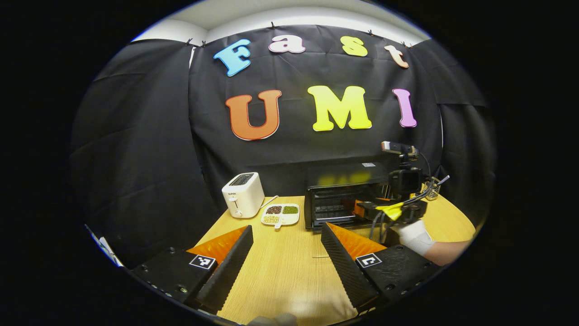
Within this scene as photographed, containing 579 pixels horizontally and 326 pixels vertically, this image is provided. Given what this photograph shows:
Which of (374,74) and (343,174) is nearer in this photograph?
(343,174)

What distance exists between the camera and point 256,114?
696 millimetres

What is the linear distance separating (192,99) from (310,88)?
0.701m

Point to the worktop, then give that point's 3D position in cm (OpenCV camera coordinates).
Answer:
[289, 271], at (0.5, 31.7, 28.5)

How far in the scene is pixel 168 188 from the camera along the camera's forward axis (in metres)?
0.533

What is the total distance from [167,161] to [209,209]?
42.9 cm

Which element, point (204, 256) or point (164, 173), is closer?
point (204, 256)

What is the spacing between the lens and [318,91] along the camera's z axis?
2.148ft

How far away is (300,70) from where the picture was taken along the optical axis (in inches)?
24.64

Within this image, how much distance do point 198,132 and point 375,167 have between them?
0.908m

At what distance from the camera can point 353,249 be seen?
0.084 meters

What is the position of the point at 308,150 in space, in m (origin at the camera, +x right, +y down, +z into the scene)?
(0.105, -0.091, 0.730)

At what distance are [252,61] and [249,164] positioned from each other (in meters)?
0.692

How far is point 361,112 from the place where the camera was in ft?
2.189

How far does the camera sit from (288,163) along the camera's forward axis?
747 mm

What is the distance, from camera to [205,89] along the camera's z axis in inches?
25.13

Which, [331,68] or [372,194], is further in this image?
[331,68]

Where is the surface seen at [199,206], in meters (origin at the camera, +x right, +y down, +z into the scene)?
(-0.521, 0.269, 0.711)
